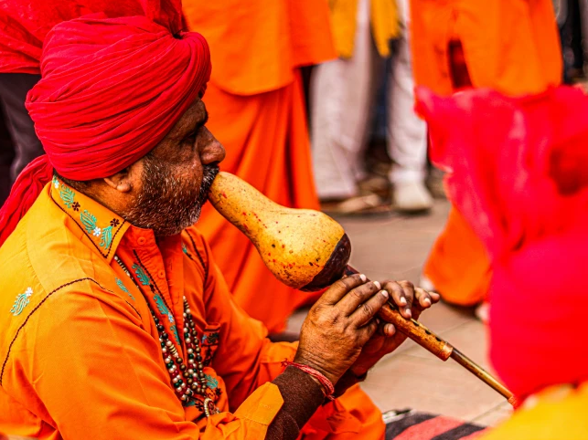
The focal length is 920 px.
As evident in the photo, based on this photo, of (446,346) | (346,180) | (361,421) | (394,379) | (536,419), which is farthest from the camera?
(346,180)

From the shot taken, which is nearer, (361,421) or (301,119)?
(361,421)

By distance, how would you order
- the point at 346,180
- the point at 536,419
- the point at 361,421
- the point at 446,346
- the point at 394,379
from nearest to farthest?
the point at 536,419
the point at 446,346
the point at 361,421
the point at 394,379
the point at 346,180

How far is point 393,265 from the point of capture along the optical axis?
4649 millimetres

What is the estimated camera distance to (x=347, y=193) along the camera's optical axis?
5559 millimetres

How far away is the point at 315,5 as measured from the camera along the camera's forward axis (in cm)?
372

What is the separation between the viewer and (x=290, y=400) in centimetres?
206

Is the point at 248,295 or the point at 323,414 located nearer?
the point at 323,414

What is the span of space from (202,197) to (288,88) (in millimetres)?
1568

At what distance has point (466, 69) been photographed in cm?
403

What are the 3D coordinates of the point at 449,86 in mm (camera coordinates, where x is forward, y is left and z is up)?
(3983, -672, 580)

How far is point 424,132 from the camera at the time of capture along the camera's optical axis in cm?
562

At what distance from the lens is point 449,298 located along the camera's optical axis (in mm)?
4075

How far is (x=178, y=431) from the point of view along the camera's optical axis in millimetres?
1932

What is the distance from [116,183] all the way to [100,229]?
4.5 inches

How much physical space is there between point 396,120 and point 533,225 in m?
4.61

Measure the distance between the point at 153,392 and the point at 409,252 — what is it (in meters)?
3.04

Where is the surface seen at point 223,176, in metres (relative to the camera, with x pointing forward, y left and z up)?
(2.23, 0.17, 0.11)

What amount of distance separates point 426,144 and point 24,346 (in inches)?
162

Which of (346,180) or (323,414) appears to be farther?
(346,180)

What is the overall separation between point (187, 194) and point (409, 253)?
2.78 metres

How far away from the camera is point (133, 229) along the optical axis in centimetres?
213

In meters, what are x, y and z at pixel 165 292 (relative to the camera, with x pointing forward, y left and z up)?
(2.19, 0.31, -0.17)
